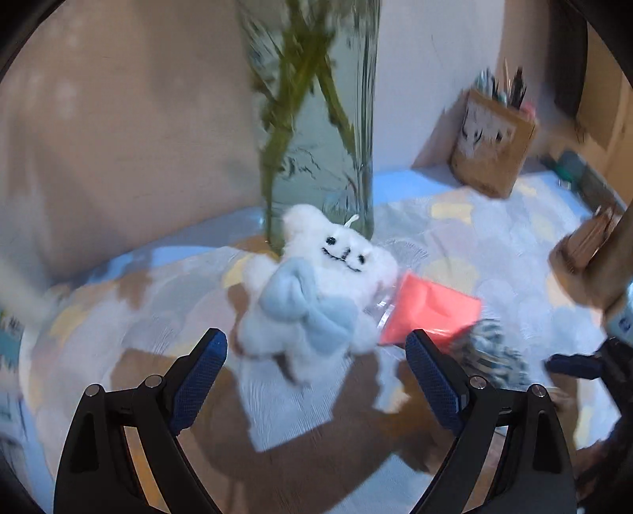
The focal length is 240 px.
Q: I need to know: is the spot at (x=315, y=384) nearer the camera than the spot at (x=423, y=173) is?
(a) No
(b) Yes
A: b
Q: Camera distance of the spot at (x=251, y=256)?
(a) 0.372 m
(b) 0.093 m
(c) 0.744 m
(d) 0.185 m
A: d
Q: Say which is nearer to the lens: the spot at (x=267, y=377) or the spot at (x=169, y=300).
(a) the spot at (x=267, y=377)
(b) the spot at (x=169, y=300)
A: a
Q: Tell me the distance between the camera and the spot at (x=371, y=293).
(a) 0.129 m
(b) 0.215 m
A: a
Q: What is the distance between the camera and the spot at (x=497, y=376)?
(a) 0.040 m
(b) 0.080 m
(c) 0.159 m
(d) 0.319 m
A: b
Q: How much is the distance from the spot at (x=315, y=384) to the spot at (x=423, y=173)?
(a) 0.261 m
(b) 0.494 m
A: a
